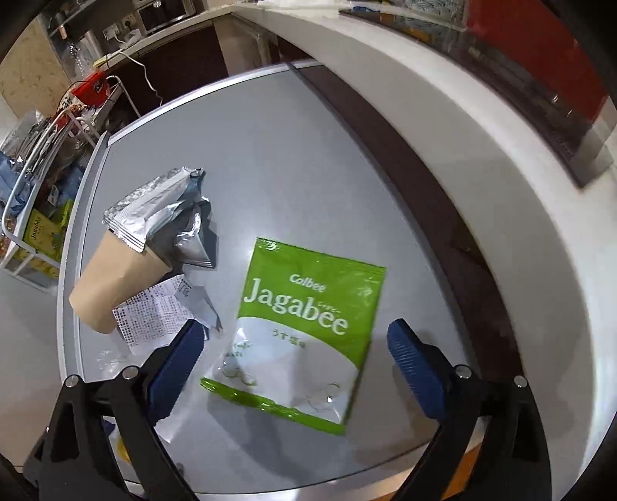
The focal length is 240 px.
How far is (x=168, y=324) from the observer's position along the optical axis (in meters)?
0.149

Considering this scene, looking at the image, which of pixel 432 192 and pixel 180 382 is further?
pixel 432 192

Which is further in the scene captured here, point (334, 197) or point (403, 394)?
point (334, 197)

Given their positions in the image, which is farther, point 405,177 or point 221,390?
point 405,177

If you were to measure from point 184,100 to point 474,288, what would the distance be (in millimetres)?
457

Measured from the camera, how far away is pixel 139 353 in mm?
132

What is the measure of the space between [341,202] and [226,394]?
163mm

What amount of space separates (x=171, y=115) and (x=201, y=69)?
98.5 centimetres

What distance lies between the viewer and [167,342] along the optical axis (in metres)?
0.148

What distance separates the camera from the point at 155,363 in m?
0.070

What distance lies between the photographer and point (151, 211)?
15.0 centimetres

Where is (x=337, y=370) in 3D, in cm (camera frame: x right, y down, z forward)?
(2.4, 6.4, 12.8)

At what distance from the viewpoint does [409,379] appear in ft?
0.272

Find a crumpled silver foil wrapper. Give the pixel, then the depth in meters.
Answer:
(162, 208), 0.156 meters

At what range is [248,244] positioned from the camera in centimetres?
17.9

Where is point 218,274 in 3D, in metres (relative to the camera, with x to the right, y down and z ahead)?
(-0.058, 0.010, 0.173)

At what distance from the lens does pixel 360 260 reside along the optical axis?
0.540 feet

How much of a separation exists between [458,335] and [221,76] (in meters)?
1.421
